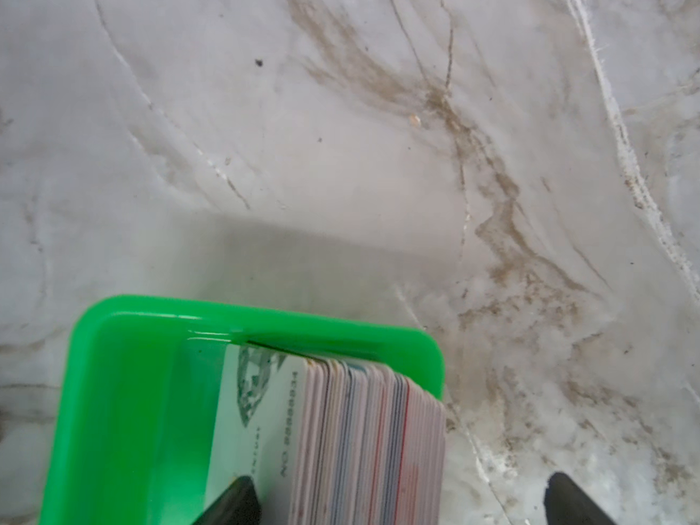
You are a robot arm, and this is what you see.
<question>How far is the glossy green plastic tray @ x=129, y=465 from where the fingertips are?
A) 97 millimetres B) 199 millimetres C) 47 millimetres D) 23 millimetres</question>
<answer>A</answer>
